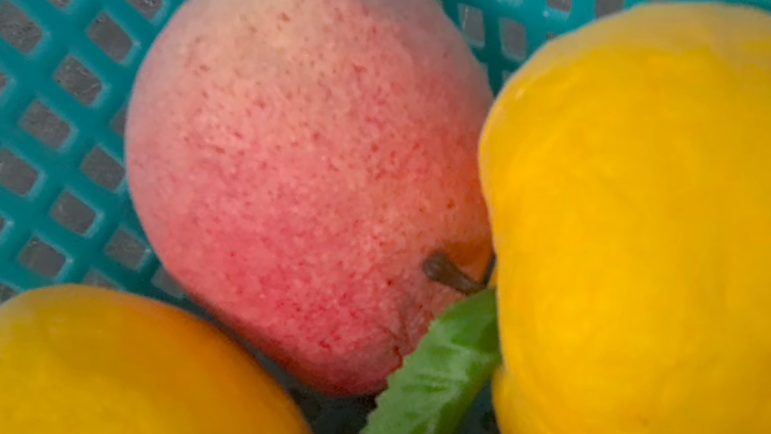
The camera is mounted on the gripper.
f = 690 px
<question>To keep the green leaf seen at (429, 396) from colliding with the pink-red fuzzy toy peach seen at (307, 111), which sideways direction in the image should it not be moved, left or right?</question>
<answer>left</answer>
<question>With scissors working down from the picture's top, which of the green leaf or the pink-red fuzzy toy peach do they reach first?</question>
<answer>the pink-red fuzzy toy peach</answer>
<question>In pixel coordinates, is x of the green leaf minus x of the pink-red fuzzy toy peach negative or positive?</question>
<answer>positive</answer>
